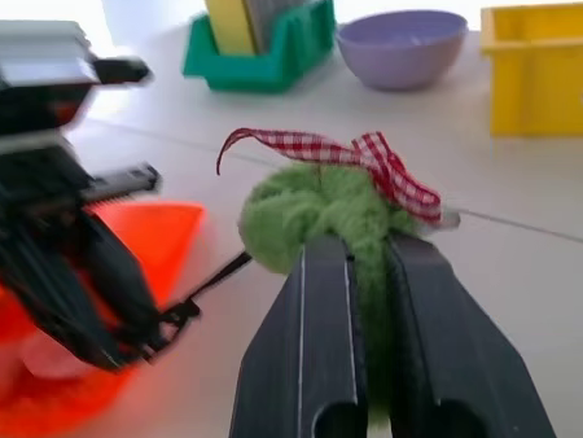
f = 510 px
how about the spot at column 350, row 263, is it farther than 10 centimeters from the camera
Answer: no
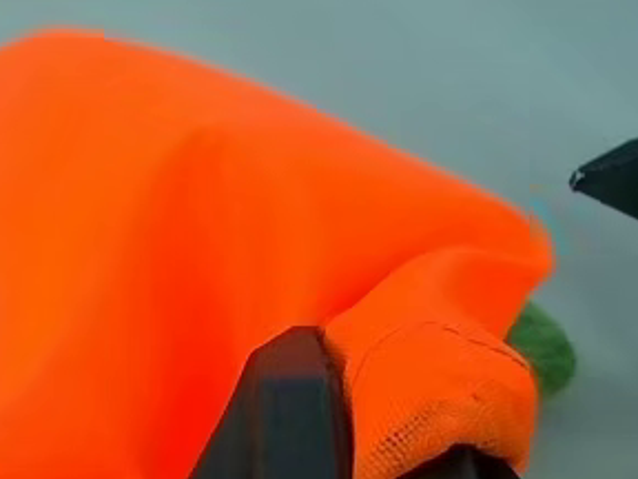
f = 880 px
how about the spot at column 313, row 453, is it farther than 4 centimeters from the camera
Answer: yes
